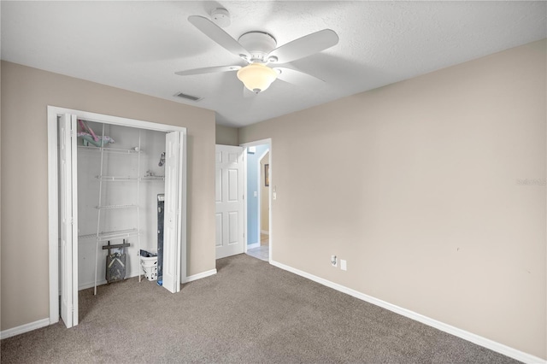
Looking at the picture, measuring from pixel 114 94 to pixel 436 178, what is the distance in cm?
352

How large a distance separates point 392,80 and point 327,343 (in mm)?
2617

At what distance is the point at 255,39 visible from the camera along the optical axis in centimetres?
184

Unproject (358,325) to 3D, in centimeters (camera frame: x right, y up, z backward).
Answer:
(82, -138, -250)

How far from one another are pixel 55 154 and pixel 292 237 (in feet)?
9.94

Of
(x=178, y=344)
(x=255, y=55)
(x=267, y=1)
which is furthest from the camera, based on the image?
(x=178, y=344)

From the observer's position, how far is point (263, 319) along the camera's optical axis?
8.49 feet

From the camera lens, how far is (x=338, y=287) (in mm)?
3311

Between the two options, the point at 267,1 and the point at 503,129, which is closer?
the point at 267,1

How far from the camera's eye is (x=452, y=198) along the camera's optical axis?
2393 millimetres

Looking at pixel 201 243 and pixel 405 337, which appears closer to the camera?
pixel 405 337

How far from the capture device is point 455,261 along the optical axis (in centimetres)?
237

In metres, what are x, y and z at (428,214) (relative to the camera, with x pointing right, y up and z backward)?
(1.52, -0.32, -2.55)

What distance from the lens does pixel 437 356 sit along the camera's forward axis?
2059mm

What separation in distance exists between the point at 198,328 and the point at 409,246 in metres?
2.23

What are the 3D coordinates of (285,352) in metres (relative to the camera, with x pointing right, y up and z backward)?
(0.10, -1.39, -2.11)

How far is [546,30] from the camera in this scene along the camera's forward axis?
184 centimetres

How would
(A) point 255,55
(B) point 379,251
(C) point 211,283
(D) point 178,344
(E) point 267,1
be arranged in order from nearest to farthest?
(E) point 267,1, (A) point 255,55, (D) point 178,344, (B) point 379,251, (C) point 211,283

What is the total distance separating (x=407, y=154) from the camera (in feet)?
8.87

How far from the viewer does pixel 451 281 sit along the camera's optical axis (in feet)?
7.84

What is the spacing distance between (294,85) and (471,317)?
109 inches

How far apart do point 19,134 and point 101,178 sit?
1078mm

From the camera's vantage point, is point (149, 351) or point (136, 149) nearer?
point (149, 351)
